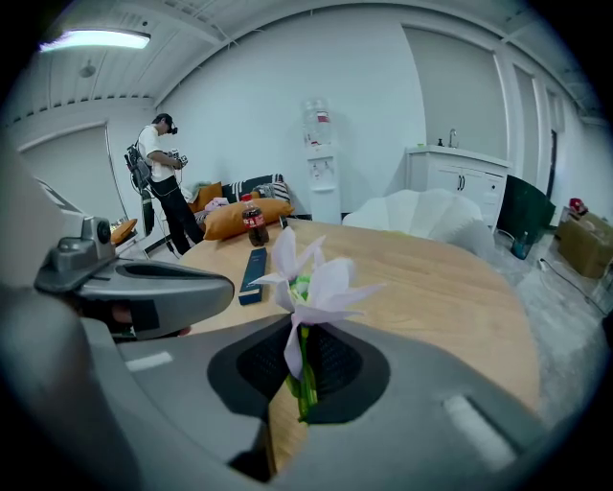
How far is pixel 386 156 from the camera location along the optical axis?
124.2 cm

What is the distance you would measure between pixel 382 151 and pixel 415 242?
4.540 ft

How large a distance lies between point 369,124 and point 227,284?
1746mm

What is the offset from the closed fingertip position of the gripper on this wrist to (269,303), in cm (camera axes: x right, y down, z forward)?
(-5.3, 5.6, 13.7)

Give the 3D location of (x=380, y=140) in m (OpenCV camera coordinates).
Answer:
(0.781, -1.027, 1.181)

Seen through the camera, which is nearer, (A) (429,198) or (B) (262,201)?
(B) (262,201)

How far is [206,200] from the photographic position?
185.0 cm

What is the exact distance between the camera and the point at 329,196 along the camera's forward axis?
4.339 feet

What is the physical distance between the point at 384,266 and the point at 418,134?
1.675 metres

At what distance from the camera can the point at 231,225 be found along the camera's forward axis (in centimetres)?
49.3

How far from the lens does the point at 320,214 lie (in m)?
1.433

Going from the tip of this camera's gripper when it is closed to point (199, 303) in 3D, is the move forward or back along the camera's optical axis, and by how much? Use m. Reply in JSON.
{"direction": "back", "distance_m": 0.026}

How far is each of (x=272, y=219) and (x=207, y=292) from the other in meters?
0.503

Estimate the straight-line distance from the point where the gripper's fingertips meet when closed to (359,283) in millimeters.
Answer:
186

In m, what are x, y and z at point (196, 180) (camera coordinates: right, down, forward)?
(-1.812, -1.049, 2.035)

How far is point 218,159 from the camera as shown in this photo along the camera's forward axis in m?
1.761

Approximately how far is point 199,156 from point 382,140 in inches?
99.81

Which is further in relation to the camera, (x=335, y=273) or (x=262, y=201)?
(x=262, y=201)

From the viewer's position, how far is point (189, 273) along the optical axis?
10.7 centimetres

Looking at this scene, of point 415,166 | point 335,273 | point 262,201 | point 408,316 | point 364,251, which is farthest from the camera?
point 415,166

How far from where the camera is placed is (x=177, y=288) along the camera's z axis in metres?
0.071

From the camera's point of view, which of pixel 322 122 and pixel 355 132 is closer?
pixel 322 122

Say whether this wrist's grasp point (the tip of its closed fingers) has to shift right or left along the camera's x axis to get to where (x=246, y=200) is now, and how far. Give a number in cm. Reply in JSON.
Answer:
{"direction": "left", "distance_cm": 15.2}

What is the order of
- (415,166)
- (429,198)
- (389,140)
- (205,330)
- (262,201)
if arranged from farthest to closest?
(389,140) > (415,166) > (429,198) > (262,201) > (205,330)

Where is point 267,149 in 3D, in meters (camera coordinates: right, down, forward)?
(-0.425, -1.116, 1.536)

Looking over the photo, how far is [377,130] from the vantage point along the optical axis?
114.2 centimetres

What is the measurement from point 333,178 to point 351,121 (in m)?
0.679
